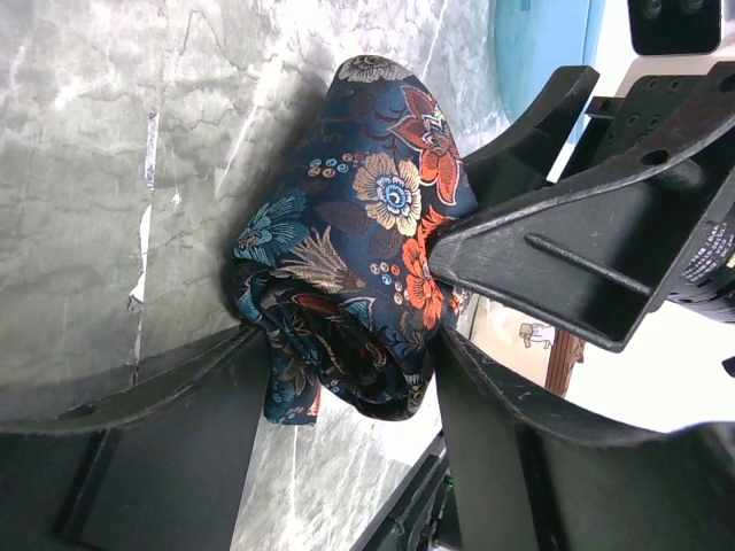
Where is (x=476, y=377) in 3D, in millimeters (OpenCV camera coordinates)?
(24, 21, 97)

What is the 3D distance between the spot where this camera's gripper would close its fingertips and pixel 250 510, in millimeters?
79

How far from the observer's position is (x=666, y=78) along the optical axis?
176 millimetres

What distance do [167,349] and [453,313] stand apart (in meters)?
0.087

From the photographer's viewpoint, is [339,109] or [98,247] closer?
[98,247]

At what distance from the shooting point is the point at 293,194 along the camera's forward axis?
0.119 meters

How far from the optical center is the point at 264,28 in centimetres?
12.9

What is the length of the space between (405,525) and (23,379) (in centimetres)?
35.6

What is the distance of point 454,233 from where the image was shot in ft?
0.440

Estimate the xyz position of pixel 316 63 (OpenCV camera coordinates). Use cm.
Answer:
(-1.7, -7.5, 15.5)

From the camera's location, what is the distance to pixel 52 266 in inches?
3.42

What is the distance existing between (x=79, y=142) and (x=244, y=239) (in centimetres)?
4.3

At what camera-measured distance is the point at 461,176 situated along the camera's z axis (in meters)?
0.140

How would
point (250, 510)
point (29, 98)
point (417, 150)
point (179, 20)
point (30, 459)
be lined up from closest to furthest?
1. point (30, 459)
2. point (29, 98)
3. point (179, 20)
4. point (417, 150)
5. point (250, 510)

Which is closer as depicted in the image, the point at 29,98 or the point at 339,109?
the point at 29,98

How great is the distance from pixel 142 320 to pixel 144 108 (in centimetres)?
4.9

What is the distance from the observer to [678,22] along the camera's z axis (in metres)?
0.188

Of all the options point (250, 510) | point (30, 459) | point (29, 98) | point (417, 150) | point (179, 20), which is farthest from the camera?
point (250, 510)

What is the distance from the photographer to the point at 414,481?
39.3cm

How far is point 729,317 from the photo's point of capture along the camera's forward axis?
0.729 feet

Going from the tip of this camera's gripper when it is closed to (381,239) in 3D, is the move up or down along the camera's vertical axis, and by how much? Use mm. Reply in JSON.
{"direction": "up", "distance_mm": 28}

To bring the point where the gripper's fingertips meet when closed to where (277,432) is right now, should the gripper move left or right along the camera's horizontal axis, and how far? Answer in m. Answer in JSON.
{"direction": "left", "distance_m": 0.028}

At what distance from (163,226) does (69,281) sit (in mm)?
25

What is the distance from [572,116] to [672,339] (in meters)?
0.541

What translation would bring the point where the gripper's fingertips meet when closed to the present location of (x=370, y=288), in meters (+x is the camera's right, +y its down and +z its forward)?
(0.007, -0.015, -0.034)

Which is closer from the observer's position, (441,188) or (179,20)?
(179,20)

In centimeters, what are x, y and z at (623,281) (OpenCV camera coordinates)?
(8.9, 0.1, 15.4)
